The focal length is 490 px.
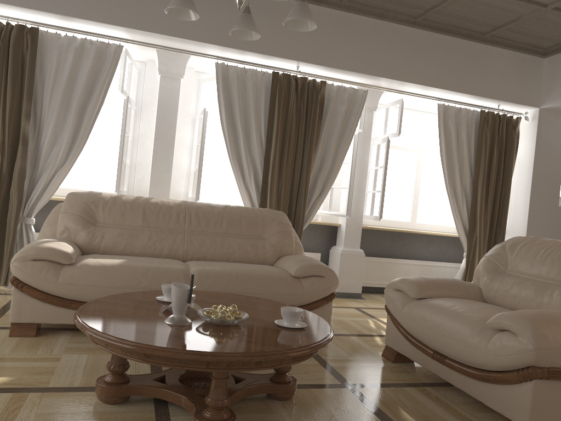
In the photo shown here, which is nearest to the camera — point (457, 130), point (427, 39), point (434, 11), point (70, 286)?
point (70, 286)

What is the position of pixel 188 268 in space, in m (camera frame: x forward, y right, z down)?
(3.27, -0.62, 0.39)

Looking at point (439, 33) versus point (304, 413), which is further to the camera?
point (439, 33)

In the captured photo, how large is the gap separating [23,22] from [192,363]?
360 centimetres

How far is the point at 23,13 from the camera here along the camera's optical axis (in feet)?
13.2

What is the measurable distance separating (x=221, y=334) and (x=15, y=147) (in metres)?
3.07

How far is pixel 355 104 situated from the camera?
16.3 feet

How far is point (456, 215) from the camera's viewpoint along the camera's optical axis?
5.35 meters

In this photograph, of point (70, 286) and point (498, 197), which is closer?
point (70, 286)

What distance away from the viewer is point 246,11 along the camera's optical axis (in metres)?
2.54

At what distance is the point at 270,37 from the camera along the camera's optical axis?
448cm

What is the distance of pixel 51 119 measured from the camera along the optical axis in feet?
13.5

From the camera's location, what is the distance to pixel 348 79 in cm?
500

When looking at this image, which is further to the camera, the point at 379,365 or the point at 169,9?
the point at 379,365

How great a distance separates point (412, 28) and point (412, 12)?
266mm

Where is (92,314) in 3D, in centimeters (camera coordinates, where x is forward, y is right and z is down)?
(206, -79, 44)

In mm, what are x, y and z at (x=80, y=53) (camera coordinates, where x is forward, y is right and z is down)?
(4189, -1722, -1353)

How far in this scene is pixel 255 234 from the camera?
3898 mm

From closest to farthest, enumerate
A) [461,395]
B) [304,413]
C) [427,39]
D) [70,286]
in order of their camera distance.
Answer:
1. [304,413]
2. [461,395]
3. [70,286]
4. [427,39]

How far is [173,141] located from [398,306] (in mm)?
2803

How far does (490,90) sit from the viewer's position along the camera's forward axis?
5.20m

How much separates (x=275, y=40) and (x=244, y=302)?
2790 mm

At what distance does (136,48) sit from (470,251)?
407cm
